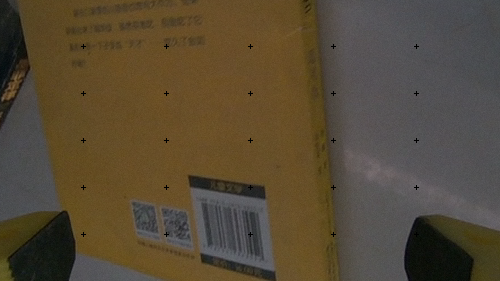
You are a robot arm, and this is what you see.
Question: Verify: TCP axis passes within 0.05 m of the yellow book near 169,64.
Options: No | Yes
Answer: Yes

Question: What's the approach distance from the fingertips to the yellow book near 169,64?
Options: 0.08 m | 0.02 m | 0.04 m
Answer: 0.08 m

